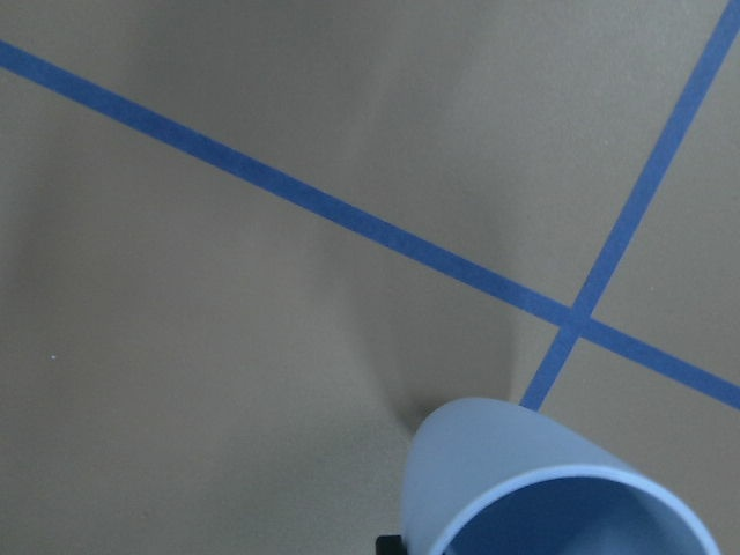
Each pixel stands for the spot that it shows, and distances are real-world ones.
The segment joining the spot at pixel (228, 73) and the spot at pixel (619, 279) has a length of eight inches.
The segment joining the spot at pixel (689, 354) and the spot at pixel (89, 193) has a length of eleven inches.
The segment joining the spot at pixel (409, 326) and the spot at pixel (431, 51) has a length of five inches.
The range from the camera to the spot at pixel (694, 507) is ten inches.
